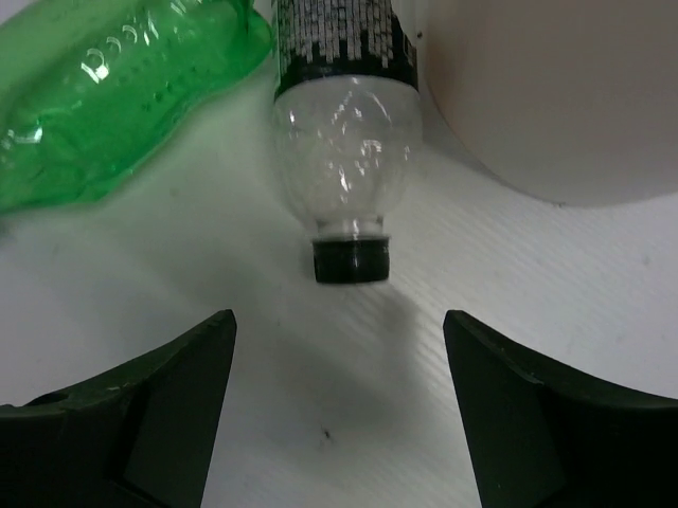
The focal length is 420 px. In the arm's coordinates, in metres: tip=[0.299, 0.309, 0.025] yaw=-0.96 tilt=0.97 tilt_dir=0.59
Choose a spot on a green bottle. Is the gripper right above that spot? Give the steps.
Green bottle: at (104, 76)
Going straight down, the gripper lands at: (338, 319)
Gap right in the picture: about -0.085 m
Gap up in the picture: about 0.090 m
Picture right, in the arm's axes = (cos(yaw), sin(yaw)) = (cos(-0.96), sin(-0.96)) = (0.574, -0.819)
Picture up, in the arm's axes = (-sin(yaw), cos(yaw)) = (0.819, 0.574)
Move = gap right * picture right + gap up * picture up = -0.085 * (0.574, -0.819) + 0.090 * (0.819, 0.574) = (0.025, 0.121) m
Target = tip + move = (0.299, 0.309) + (0.025, 0.121) = (0.324, 0.430) m
Length of the move = sqrt(0.025^2 + 0.121^2) = 0.124 m
Lined up (within 0.02 m)? 0.124 >= 0.02, so no
